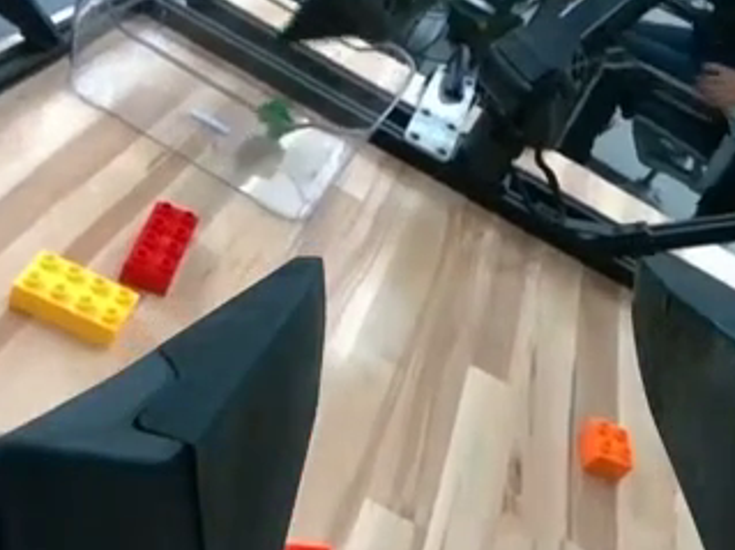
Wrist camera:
Question: Set the gripper width for the yellow block at (63, 295): how wide is it, in mm? Just the number.
Answer: 36

Question: What is the real-world size of the yellow block at (63, 295) at its longest, in mm? Just the number.
Answer: 64

Question: Please give distance of the red block at (167, 235) from the yellow block at (63, 295). Give it in mm. Just the number.
Answer: 84

